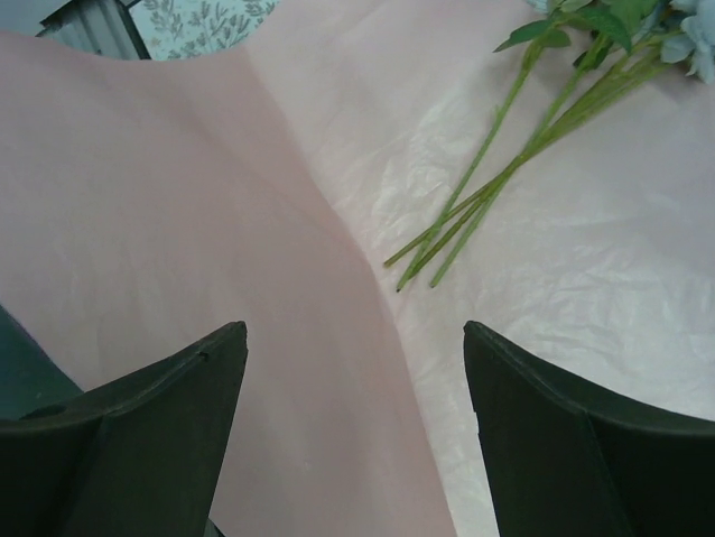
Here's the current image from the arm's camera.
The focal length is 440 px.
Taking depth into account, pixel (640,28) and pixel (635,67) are 3.1 cm apart.
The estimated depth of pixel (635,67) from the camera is 36.9 cm.
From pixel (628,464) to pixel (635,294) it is 34.5 cm.
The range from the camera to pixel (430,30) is 44.2 cm.
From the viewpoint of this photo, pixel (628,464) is 5.8 cm away.
